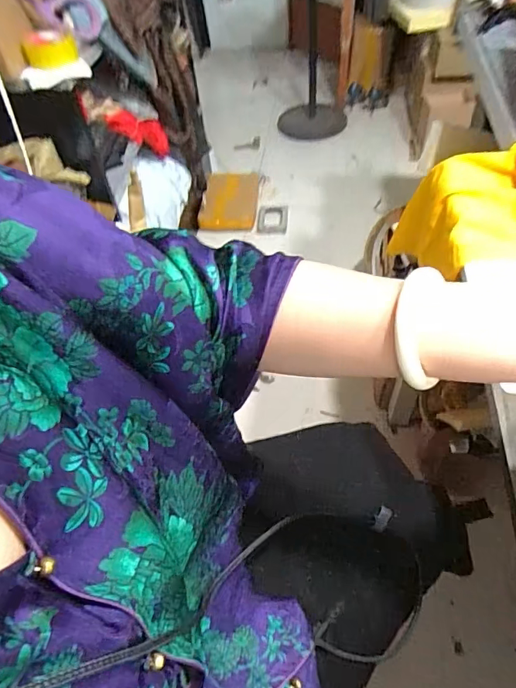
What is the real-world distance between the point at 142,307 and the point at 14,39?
0.900m

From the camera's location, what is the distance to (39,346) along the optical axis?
0.248 meters

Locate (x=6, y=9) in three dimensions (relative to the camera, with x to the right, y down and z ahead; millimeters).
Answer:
(-481, -634, 883)

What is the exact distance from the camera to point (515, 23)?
3.625ft

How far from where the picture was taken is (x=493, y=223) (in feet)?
2.172

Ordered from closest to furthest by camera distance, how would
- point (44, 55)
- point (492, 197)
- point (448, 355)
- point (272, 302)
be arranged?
point (448, 355), point (272, 302), point (492, 197), point (44, 55)

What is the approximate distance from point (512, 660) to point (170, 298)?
1.143 meters

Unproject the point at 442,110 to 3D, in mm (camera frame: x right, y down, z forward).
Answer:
(924, -1164, 2343)

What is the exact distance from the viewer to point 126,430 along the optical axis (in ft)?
0.999

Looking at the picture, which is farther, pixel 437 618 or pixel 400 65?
pixel 400 65

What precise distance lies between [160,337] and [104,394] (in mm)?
52

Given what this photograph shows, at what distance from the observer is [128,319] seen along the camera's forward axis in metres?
0.285

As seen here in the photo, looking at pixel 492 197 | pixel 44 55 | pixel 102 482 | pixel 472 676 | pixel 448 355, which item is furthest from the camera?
pixel 472 676

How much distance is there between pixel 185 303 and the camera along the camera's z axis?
0.310 m

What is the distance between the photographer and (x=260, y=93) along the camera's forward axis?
8.647 ft

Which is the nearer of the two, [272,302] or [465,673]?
[272,302]

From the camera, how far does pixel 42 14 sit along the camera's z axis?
3.028ft

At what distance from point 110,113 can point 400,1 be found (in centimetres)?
170.8

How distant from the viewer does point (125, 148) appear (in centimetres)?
125.4

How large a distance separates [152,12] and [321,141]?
1.466 m

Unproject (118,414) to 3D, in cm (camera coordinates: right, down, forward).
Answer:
(-9.2, 4.7, 29.5)

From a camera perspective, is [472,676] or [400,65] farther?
[400,65]

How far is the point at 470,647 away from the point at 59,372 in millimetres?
1167
